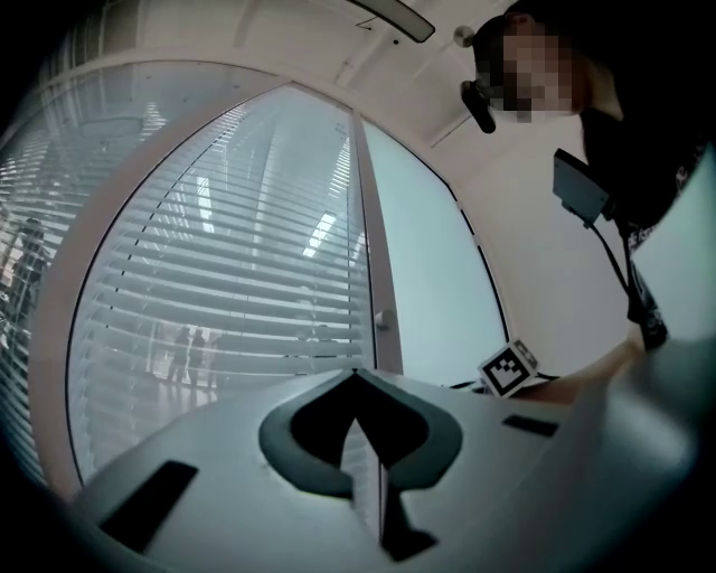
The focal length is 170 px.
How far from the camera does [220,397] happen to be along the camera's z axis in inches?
5.18

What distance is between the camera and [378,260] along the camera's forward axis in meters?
0.314

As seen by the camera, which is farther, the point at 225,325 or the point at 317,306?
the point at 317,306

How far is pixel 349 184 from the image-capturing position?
37.7cm

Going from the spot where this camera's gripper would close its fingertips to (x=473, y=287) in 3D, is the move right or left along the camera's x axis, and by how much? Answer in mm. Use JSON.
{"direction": "right", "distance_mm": 526}

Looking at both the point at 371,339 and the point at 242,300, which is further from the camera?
the point at 371,339

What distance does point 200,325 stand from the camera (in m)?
0.147

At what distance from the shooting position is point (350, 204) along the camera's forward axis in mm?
348

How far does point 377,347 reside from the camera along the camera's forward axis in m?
0.244

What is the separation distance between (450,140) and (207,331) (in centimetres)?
289.1

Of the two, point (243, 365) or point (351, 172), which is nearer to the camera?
point (243, 365)

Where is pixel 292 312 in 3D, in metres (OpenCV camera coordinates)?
(-0.082, 0.035, 0.209)

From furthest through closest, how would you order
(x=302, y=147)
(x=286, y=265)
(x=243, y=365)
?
1. (x=302, y=147)
2. (x=286, y=265)
3. (x=243, y=365)

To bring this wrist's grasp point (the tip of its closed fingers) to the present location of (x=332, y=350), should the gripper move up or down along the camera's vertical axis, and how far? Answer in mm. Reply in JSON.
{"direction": "down", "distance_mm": 35}

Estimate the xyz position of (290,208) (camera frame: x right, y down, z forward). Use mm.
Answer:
(-112, -131, 261)

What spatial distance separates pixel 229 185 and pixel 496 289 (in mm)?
1245

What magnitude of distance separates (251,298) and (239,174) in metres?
0.229

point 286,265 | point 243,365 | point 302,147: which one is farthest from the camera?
point 302,147

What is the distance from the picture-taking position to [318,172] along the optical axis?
335 mm

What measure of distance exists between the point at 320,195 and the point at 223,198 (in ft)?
0.586

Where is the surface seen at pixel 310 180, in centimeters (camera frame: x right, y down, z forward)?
(-9.5, -22.0, 31.2)

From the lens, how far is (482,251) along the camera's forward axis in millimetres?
960

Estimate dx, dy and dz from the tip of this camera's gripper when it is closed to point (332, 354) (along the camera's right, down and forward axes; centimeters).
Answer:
(-3.9, 4.0, 10.8)

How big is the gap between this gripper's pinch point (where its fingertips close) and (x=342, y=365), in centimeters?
12.4

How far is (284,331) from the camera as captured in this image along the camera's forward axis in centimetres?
19.5

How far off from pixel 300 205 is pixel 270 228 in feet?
0.257

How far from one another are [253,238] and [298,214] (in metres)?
0.091
